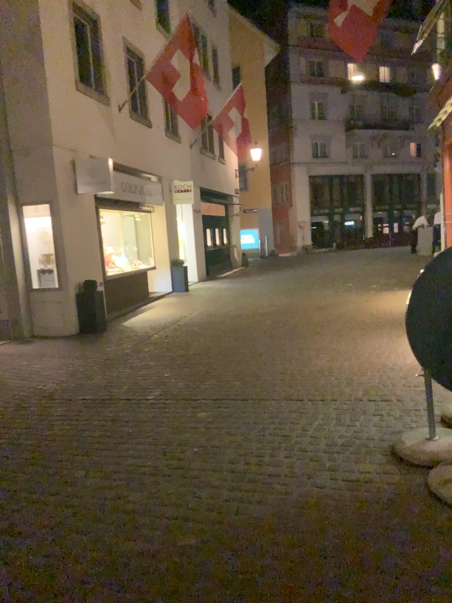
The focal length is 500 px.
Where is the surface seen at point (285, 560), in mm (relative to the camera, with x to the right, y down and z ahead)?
(273, 1211, 2277)

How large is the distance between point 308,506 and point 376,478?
47 cm

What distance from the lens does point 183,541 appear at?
8.25ft

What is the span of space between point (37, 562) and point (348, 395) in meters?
2.69

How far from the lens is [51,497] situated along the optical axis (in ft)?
10.4

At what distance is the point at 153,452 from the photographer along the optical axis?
3.64 meters

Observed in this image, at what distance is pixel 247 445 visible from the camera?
3566mm

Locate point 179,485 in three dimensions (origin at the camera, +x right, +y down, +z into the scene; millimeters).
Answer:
(-286, 1179, 3096)

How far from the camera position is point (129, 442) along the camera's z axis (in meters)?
3.87

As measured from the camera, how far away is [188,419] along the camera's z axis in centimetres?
423

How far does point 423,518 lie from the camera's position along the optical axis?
246cm

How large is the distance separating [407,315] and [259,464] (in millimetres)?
1335

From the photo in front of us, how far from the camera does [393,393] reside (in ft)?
13.5

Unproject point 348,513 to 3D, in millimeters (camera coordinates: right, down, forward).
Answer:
(633, 1121, 2562)

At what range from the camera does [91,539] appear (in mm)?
2645
